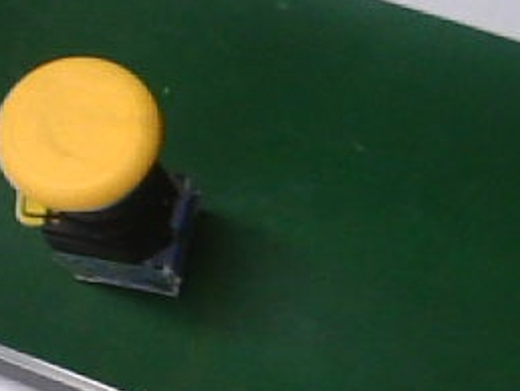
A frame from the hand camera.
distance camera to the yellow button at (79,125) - 21.7 centimetres
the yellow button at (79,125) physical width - 3.6 centimetres
